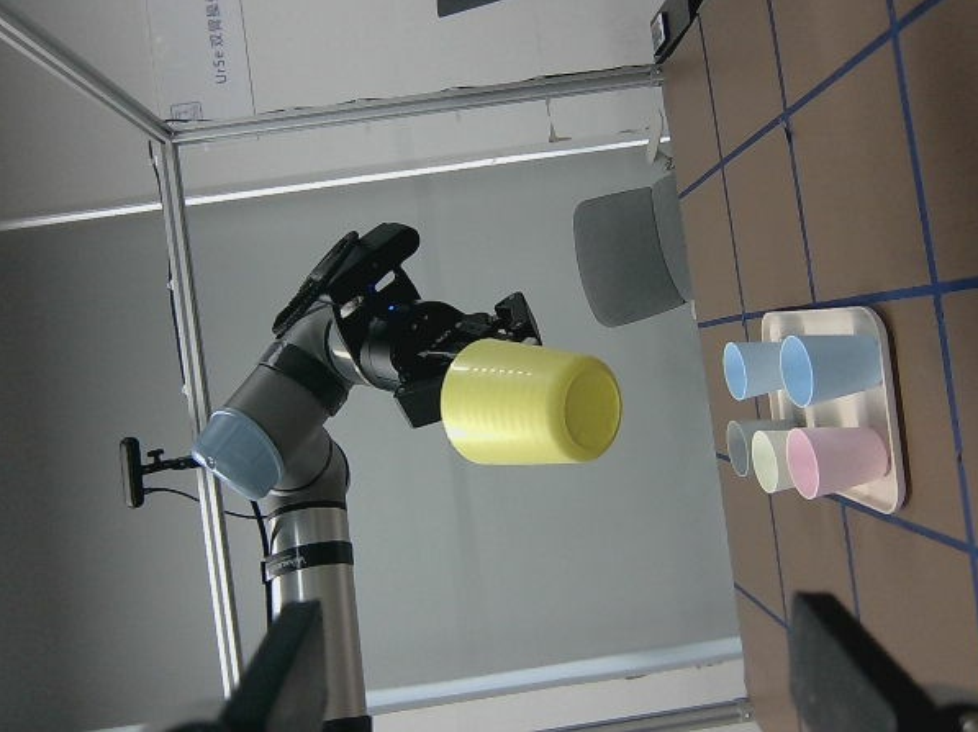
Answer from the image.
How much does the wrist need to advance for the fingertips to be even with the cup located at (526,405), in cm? The cup located at (526,405) is 33.8 cm ahead.
